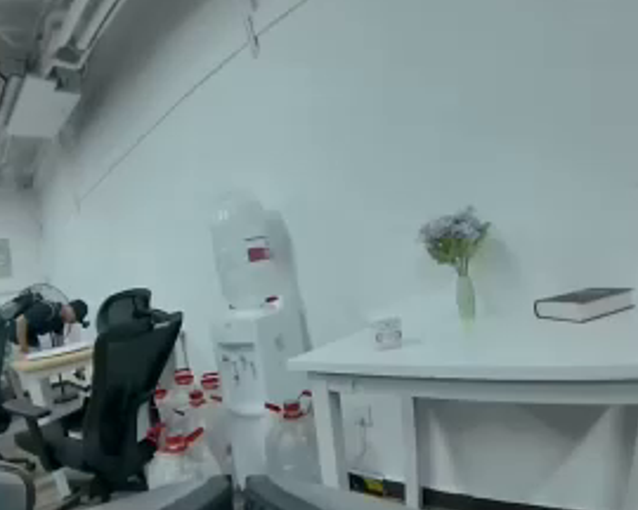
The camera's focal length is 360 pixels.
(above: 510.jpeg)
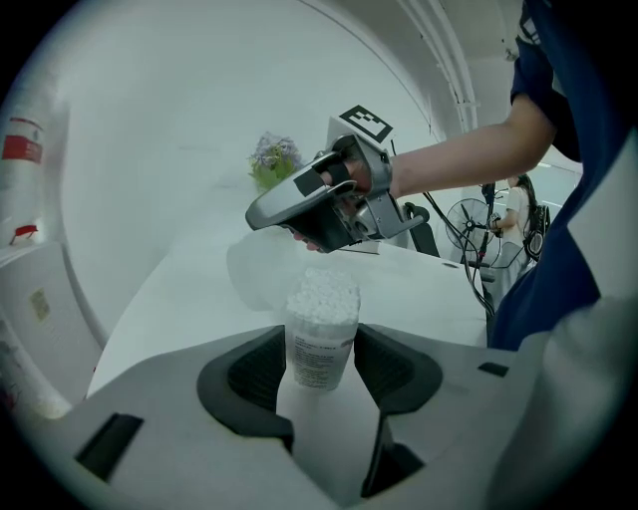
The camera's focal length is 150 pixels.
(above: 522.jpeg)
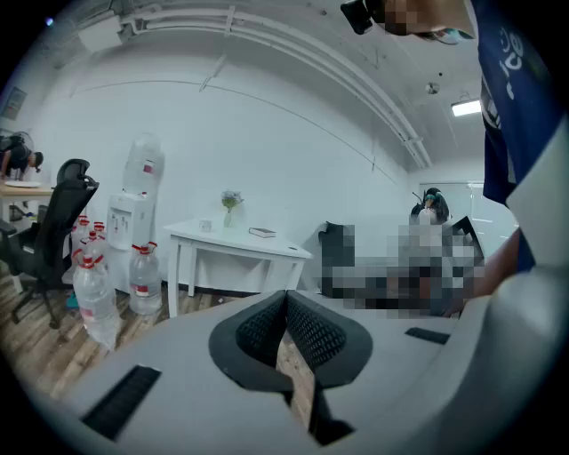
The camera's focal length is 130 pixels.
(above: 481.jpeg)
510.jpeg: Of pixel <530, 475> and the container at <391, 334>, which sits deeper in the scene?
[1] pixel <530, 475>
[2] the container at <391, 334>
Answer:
1
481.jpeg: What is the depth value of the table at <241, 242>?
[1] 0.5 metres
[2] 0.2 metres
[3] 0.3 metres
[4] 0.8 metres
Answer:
4
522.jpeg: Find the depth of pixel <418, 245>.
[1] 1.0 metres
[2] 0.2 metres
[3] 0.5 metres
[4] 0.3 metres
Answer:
1
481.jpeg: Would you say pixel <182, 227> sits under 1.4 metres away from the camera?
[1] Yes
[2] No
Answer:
1
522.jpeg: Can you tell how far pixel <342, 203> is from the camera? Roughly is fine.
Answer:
0.2 metres
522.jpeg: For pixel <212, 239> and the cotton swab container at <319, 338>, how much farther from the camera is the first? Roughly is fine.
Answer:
0.4 metres
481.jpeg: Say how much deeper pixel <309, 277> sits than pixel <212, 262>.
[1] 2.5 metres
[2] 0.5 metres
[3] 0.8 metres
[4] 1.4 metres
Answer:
2
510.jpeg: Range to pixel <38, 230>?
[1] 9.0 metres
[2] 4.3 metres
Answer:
2
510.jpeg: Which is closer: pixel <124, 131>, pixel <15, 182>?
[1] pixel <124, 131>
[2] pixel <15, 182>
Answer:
1
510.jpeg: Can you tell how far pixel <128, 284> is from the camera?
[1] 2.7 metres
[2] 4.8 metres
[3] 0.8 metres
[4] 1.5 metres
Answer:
1
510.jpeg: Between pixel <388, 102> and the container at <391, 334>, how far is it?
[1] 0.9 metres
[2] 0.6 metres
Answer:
1
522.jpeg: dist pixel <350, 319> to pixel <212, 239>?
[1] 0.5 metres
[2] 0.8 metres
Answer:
1
